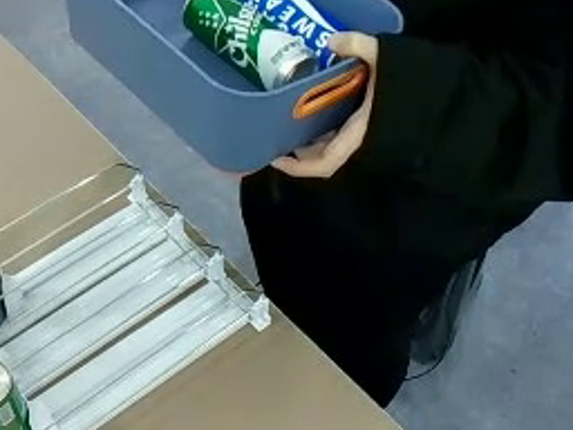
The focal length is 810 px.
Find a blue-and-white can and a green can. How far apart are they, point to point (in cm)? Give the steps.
Blue-and-white can: at (280, 3), depth ~ 68.5 cm
Green can: at (231, 25), depth ~ 68.6 cm
Gap in the image plane ~ 4.8 cm
Depth gap = 68.6 - 68.5 = 0.1 cm
Distance = sqrt(gap in the image plane**2 + depth gap**2) = sqrt(4.8**2 + 0.1**2) = 4.8 cm
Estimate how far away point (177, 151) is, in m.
2.18
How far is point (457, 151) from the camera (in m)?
0.65
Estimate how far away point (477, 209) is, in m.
0.79
